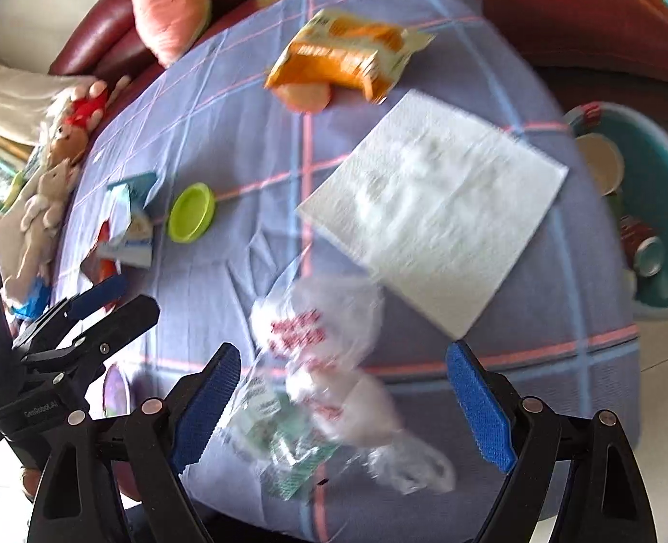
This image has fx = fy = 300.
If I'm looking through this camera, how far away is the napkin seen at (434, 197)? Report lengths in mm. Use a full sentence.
The napkin seen at (434, 197) lies at roughly 172 mm from the camera.
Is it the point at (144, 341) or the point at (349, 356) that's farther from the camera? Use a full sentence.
Of the two, the point at (144, 341) and the point at (349, 356), the farther is the point at (144, 341).
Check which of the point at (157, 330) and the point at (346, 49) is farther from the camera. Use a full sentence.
Depth comparison of the point at (157, 330) and the point at (346, 49): the farther is the point at (157, 330).
